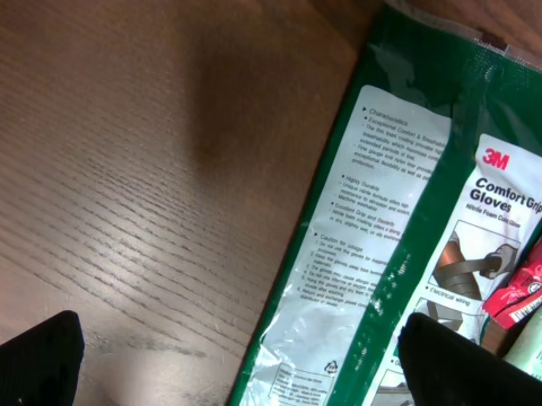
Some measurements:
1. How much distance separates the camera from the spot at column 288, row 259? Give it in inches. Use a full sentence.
The spot at column 288, row 259 appears at a camera distance of 8.0 inches.
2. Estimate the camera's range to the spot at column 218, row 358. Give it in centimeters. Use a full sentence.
The spot at column 218, row 358 lies at roughly 21.9 centimeters from the camera.
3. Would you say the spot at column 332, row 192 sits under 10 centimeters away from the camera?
no
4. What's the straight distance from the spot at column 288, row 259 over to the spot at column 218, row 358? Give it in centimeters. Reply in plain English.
Straight-line distance, the spot at column 288, row 259 to the spot at column 218, row 358: 7.7 centimeters.
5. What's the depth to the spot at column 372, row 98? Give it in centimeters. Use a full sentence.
The camera sees the spot at column 372, row 98 at a depth of 18.9 centimeters.
